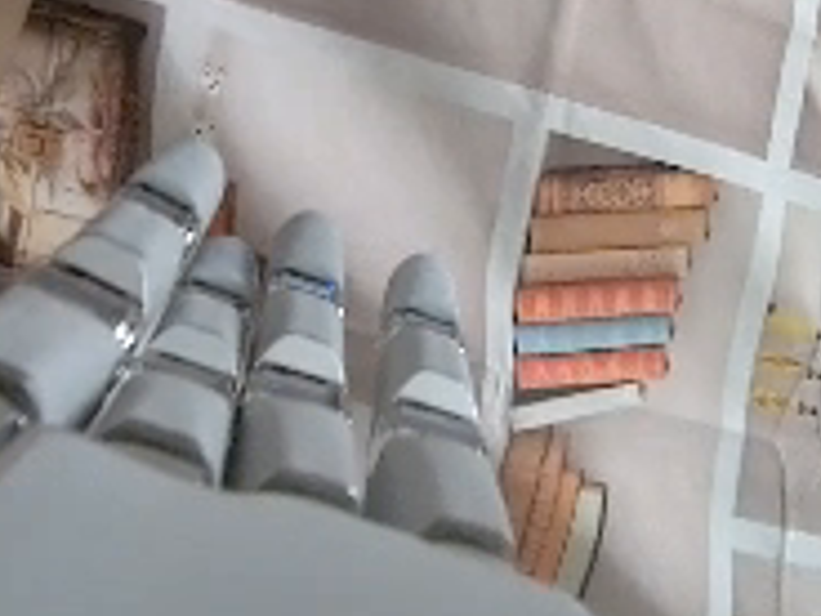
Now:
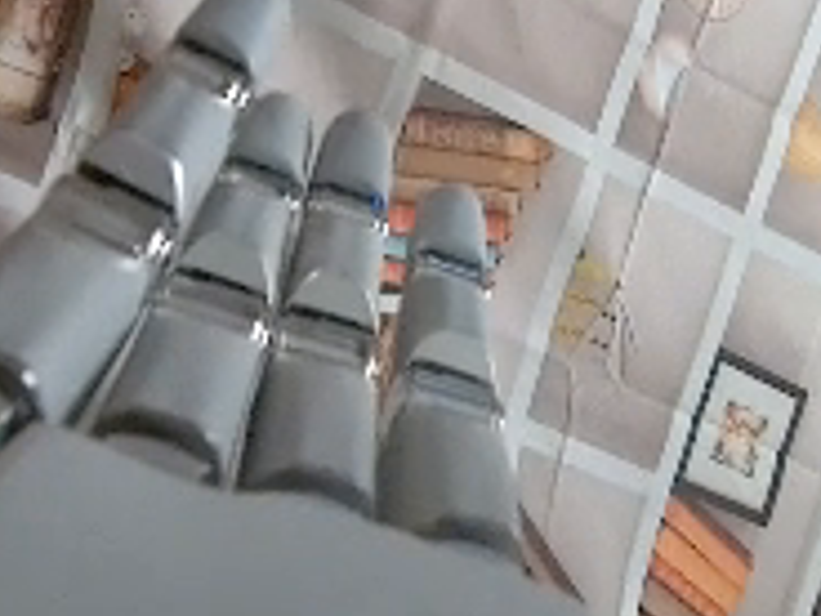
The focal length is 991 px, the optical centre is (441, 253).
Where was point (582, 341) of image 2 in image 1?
[787, 411]
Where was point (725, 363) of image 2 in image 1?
out of view
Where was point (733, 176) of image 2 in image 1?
out of view
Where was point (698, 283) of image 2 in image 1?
out of view
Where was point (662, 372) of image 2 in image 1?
out of view
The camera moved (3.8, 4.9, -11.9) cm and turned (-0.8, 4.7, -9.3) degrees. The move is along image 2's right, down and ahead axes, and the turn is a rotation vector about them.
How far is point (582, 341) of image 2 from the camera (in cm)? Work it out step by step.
Same point in image 1: (787, 411)
Lens distortion: small, but non-square pixels can throw off triangulation
Estimated depth ≈ 73.7 cm
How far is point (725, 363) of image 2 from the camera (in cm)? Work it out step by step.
Same point in image 1: out of view, so can't triangulate
Estimated depth ≈ 77.5 cm
